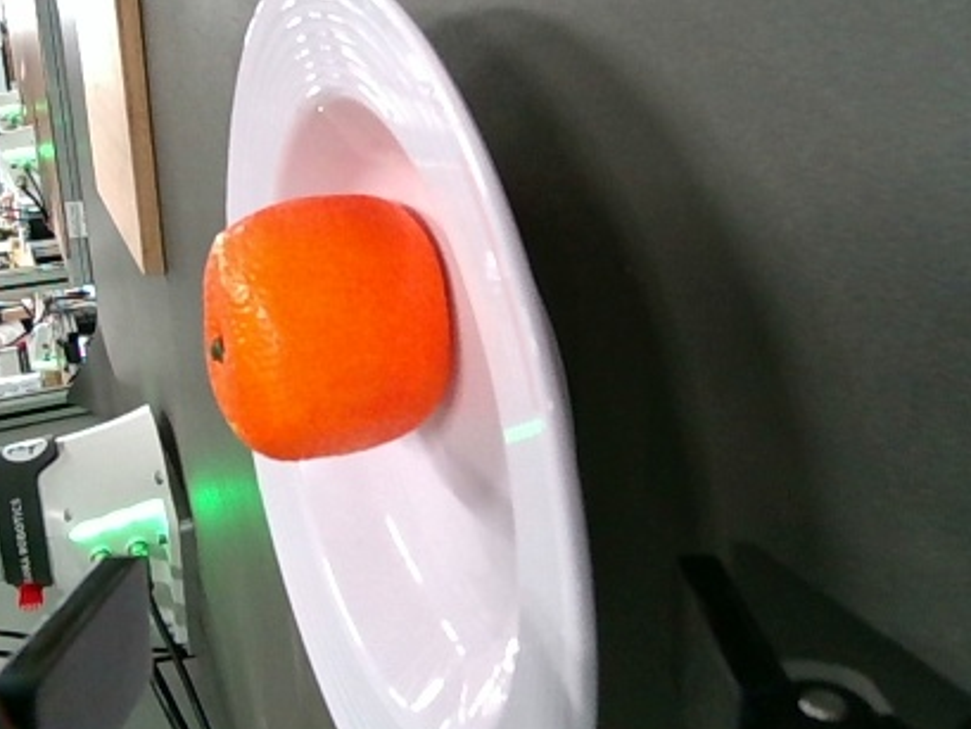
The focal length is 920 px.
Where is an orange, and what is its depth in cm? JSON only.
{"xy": [331, 324], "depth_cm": 21.1}
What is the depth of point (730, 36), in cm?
14.2
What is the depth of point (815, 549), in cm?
14.0
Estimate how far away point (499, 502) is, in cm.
20.8
